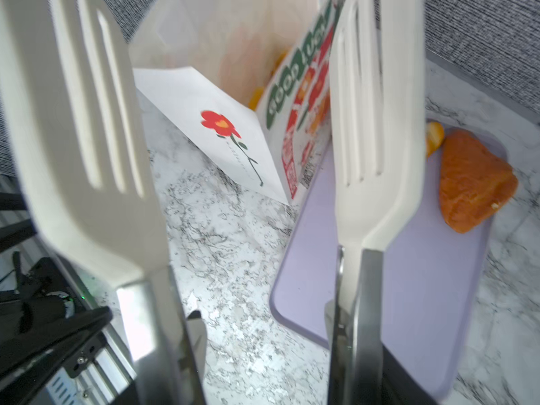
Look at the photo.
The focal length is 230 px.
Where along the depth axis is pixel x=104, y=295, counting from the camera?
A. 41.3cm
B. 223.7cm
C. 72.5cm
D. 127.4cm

A.

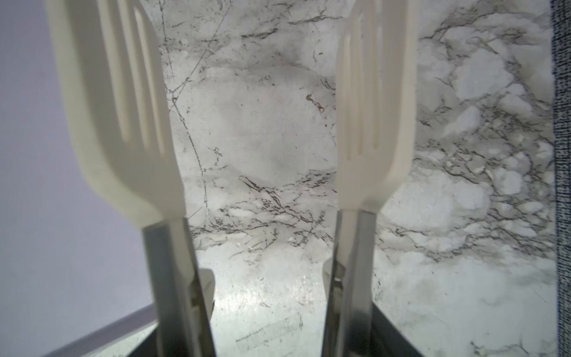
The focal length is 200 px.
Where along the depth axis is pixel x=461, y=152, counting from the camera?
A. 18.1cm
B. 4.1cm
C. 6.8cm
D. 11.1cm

A.

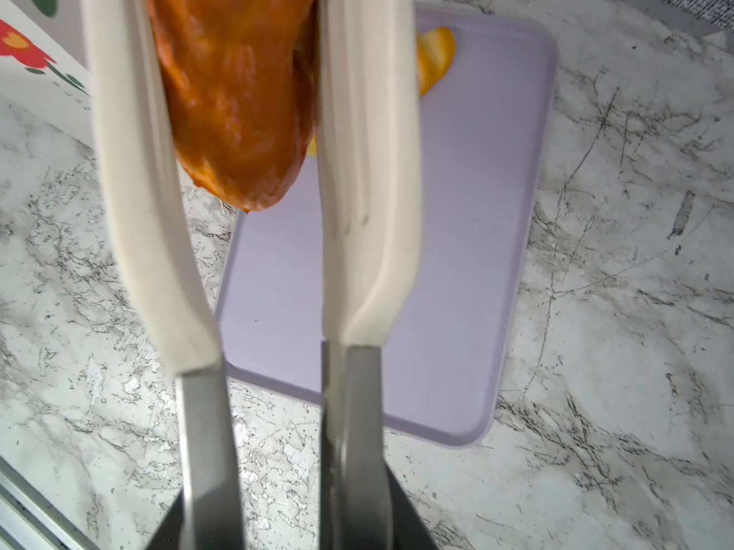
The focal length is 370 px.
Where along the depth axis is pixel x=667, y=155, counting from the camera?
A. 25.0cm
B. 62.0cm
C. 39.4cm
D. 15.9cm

C.

